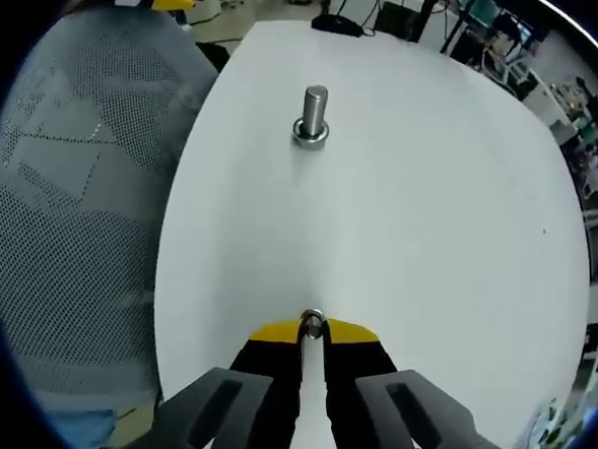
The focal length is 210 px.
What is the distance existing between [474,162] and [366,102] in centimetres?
18.2

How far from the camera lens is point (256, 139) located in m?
0.218

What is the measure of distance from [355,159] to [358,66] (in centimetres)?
20.3

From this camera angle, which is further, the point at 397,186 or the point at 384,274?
the point at 397,186

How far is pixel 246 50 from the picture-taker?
285 millimetres

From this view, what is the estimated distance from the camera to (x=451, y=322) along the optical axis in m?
0.165

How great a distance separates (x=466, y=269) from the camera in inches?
7.13

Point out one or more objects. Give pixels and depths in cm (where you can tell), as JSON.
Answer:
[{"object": "short steel threaded stud", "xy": [314, 113], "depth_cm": 17.3}, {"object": "white round-edged table", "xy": [423, 206], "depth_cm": 20.1}, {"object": "black computer mouse", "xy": [336, 24]}, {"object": "small silver metal washer", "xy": [313, 322]}]

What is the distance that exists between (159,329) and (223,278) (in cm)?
9.0

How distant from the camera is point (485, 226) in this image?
0.646 ft

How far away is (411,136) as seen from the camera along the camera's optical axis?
0.229 meters

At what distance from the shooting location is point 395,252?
0.610 feet

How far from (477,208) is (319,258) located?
8.53 inches

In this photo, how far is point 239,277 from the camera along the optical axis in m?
0.177

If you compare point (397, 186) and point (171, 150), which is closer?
point (397, 186)

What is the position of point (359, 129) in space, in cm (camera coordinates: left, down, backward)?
(-7.1, -11.1, -22.7)

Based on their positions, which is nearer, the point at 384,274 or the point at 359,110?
the point at 384,274

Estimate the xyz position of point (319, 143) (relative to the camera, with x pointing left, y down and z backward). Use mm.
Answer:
(-21, -83, -209)
